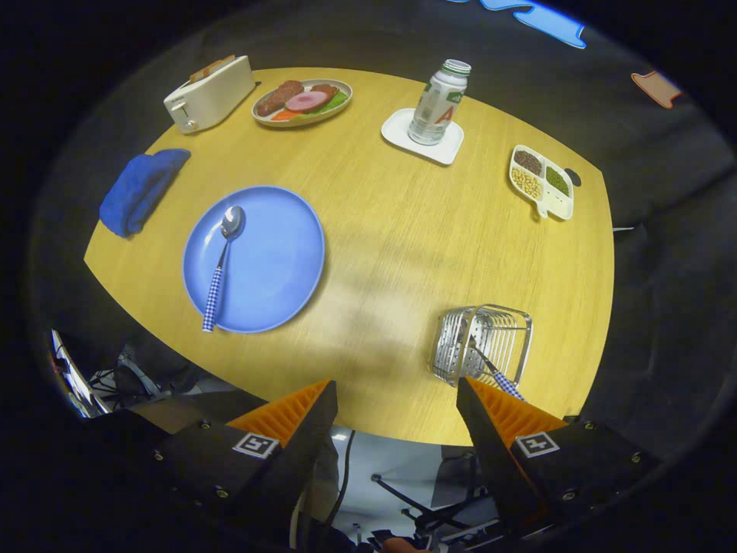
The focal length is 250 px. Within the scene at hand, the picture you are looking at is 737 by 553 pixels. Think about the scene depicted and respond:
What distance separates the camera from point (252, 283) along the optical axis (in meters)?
0.305

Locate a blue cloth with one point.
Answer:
[140,190]

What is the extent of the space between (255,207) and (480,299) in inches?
13.77

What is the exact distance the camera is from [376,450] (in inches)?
37.12

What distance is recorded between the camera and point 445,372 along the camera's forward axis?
0.265 meters

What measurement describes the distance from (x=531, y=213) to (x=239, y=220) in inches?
18.14

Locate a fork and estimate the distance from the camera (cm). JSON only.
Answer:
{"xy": [494, 372], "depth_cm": 21.5}

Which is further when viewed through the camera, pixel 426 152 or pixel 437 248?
pixel 426 152

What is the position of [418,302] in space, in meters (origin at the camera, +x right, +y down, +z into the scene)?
(0.063, 0.039, 0.315)

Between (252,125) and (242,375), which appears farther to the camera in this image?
(252,125)

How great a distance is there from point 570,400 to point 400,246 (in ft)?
1.415

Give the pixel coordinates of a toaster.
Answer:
[209, 94]

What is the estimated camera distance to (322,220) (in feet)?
1.098

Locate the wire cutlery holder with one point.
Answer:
(482, 343)

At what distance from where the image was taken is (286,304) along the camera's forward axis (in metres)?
0.294

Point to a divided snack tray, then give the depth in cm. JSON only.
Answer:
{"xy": [541, 181], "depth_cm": 35.5}

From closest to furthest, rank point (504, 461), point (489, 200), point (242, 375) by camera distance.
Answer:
point (504, 461) < point (242, 375) < point (489, 200)

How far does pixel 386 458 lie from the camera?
0.932 m

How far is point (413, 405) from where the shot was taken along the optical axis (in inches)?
11.17

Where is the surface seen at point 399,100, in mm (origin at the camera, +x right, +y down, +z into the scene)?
(48, -433, 409)

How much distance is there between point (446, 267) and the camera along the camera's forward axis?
1.074 feet

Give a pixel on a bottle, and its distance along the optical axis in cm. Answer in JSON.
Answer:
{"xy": [440, 103], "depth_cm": 25.6}

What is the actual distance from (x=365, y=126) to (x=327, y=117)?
0.081 m
